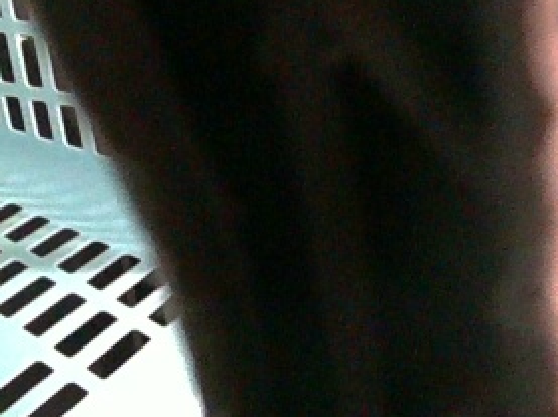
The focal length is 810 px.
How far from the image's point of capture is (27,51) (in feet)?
1.042

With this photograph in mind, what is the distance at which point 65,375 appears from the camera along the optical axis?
0.239 meters

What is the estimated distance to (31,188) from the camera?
1.017ft

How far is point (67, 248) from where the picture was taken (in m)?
0.286

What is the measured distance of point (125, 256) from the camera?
0.284m

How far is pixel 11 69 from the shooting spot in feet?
1.041

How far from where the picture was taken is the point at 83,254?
0.283 metres

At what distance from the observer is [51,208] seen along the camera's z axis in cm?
30.2

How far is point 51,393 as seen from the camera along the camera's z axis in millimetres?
233
